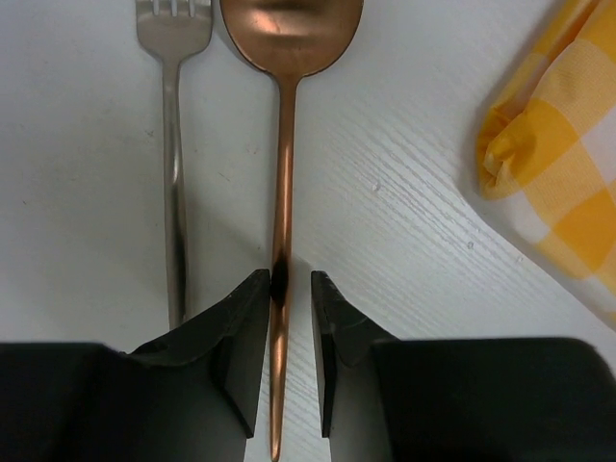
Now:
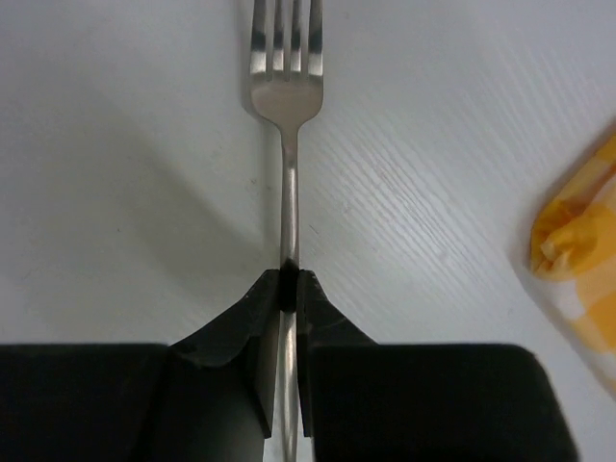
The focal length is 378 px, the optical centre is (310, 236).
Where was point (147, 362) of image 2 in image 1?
on the gripper
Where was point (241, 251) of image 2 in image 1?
[154, 209]
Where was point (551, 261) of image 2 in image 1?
[494, 176]
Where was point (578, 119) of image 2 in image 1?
[505, 14]
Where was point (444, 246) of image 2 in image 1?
[374, 179]
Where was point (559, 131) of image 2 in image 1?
[484, 31]
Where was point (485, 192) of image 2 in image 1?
[410, 113]
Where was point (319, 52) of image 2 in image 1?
out of view
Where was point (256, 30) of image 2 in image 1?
out of view
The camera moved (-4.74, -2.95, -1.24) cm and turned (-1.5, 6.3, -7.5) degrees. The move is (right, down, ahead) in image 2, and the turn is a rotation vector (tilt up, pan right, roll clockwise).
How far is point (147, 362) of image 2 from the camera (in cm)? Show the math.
Match in image 1: it moves with the camera, so can't triangulate
Depth by eye ≈ 3.2 cm
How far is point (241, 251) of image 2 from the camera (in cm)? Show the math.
Match in image 1: (154, 209)
Lens distortion: small
Without the rotation = (154, 209) rotated by (1.5, -6.3, 7.5) degrees = (108, 173)
Shift in x = 108 - 241 = -133 px
Pixels from centre = 108 - 310 = -202 px
Depth = (focal length * move right - pixels from centre * move ahead) / shift = (378 * (-4.74) - (-202) * (-1.24)) / (-133) = (-1791.72 - 250.48) / (-133) = -2042.2 / (-133) = 15.4 cm
